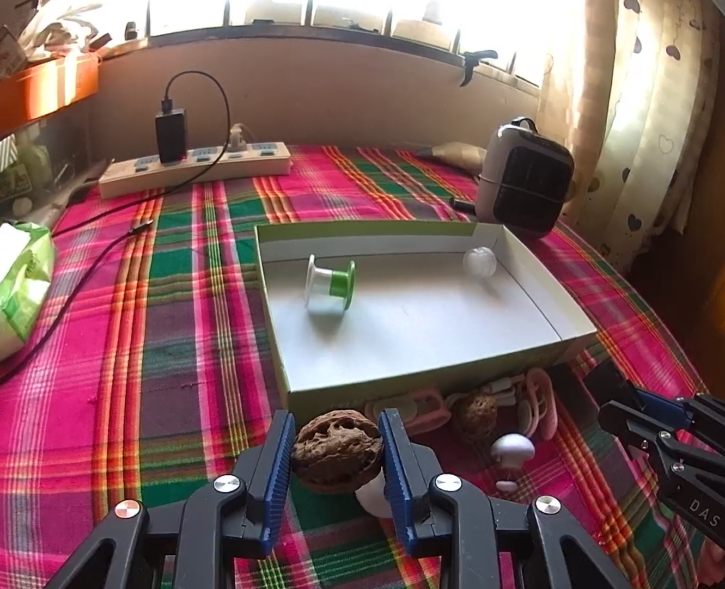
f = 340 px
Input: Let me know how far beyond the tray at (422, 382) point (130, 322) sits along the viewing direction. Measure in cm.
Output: 2.6 centimeters.
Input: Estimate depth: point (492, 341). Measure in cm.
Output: 23.7 centimeters.
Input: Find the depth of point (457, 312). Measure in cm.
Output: 25.3 centimeters.
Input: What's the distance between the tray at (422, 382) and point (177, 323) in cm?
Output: 16.0 centimeters.
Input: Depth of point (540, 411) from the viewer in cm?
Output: 18.5 centimeters.
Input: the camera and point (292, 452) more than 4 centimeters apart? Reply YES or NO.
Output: YES.
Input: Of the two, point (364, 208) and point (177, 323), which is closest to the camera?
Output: Point (177, 323).
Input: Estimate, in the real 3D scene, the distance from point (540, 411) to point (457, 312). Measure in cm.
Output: 9.9 centimeters.
